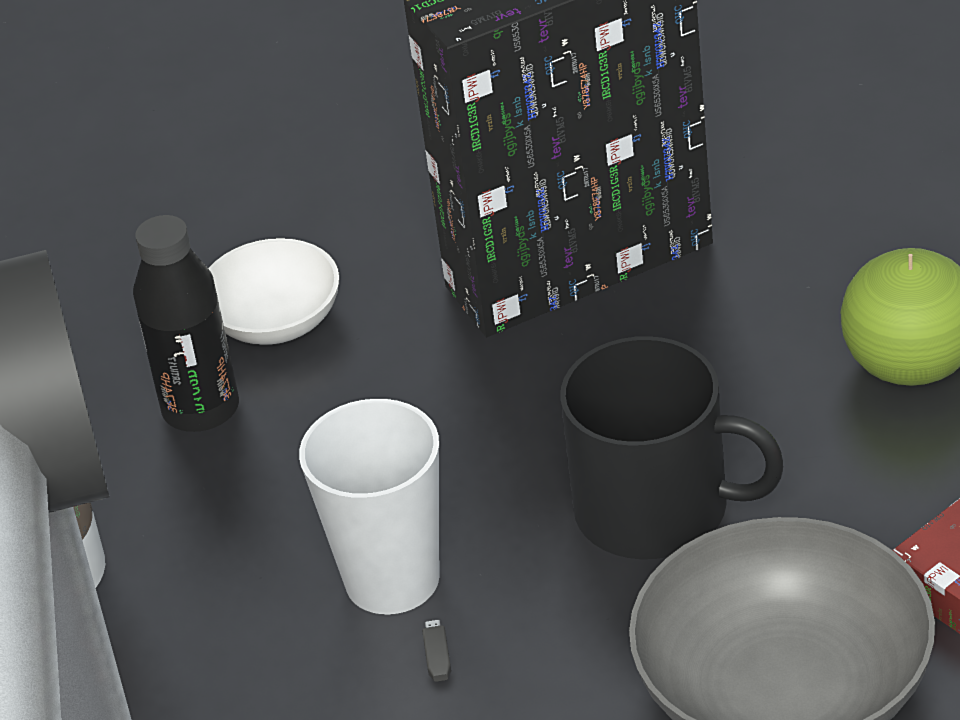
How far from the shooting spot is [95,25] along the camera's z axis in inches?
85.88

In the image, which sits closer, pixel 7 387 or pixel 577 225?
pixel 7 387

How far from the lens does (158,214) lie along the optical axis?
2018 millimetres

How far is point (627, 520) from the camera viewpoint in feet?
5.666

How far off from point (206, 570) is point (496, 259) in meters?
0.262

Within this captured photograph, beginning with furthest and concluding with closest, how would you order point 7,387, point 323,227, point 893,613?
point 323,227, point 893,613, point 7,387

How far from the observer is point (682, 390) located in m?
1.763

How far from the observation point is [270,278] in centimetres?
194.7

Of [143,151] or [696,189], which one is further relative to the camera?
[143,151]

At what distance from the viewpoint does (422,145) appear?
204.3cm

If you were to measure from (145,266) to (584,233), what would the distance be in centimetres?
27.4

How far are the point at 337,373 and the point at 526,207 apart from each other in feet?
0.517

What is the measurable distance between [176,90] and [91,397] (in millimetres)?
305

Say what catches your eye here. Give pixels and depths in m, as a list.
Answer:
- mug (657,475): 1.701 m
- plug (436,651): 1.700 m

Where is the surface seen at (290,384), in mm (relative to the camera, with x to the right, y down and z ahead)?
(-116, 15, 1884)

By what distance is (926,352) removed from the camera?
5.842 ft

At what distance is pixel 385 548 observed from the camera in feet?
5.544

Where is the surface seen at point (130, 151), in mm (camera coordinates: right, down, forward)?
(-235, -140, 2071)
